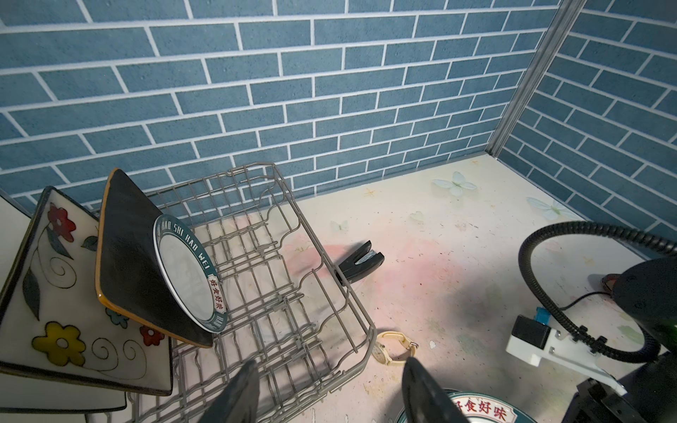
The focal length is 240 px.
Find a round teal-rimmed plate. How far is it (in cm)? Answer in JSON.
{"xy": [187, 266], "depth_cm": 35.7}
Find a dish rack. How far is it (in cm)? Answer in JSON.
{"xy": [299, 320], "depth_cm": 40.0}
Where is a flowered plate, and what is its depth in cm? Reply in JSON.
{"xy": [67, 339], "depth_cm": 22.8}
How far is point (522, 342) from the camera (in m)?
0.270
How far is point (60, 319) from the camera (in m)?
0.232
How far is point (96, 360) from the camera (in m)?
0.245
